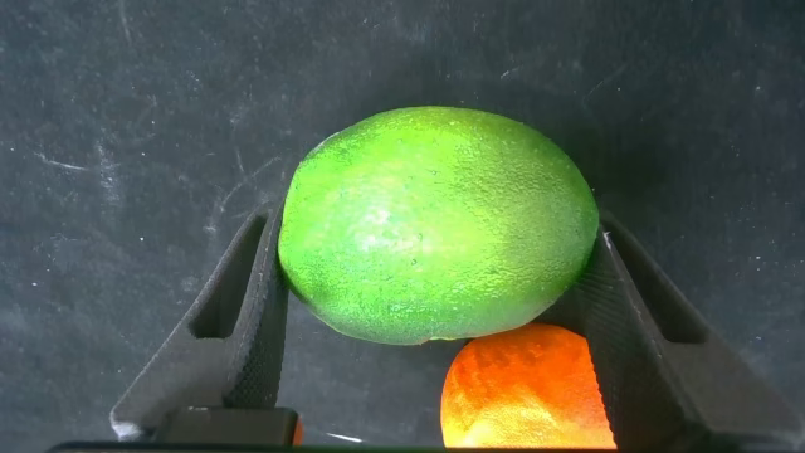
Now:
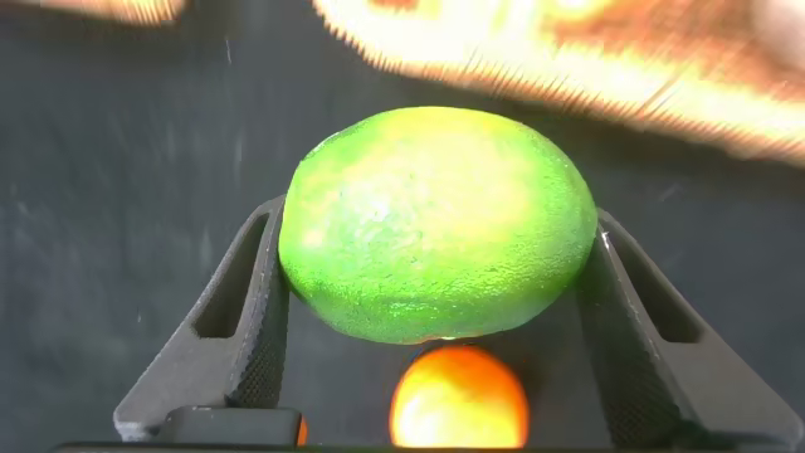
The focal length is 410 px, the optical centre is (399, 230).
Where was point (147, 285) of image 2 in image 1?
[19, 236]
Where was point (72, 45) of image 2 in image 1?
out of view
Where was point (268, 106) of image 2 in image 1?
out of view
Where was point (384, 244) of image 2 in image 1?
moved
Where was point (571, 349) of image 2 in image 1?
[742, 327]
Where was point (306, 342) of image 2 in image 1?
[301, 317]
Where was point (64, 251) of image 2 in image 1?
out of view
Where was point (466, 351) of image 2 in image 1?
[571, 338]
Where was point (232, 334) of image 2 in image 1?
on the gripper
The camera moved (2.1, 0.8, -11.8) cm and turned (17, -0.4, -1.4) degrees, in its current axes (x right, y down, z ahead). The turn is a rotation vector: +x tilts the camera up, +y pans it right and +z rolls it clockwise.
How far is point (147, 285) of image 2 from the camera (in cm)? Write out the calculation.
Same point in image 1: (19, 236)
Lens distortion: small
With the camera's turn undone = (19, 236) rotated by (-17, 0.4, 1.4) degrees = (5, 352)
Shift in x = 5 - 147 = -142 px
Pixels from centre = 5 - 399 = -394 px
Depth = (focal length * move right - pixels from centre * move ahead) / shift = (410 * 2.1 - (-394) * (-11.8)) / (-142) = (861 - 4649.2) / (-142) = -3788.2 / (-142) = 26.7 cm
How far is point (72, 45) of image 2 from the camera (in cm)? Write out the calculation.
Same point in image 1: out of view, so can't triangulate
Estimated depth ≈ 22.8 cm
